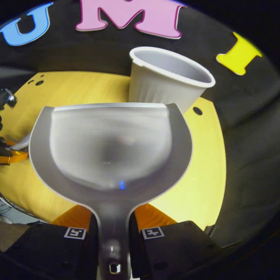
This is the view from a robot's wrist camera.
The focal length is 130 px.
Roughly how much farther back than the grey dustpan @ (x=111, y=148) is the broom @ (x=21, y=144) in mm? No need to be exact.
74
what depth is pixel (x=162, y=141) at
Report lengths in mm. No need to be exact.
175
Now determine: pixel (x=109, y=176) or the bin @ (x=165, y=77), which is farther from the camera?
bin @ (x=165, y=77)
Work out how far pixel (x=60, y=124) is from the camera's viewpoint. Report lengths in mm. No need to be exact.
155
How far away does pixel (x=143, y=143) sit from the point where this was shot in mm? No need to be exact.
172
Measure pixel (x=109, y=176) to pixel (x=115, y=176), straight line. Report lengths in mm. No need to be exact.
7
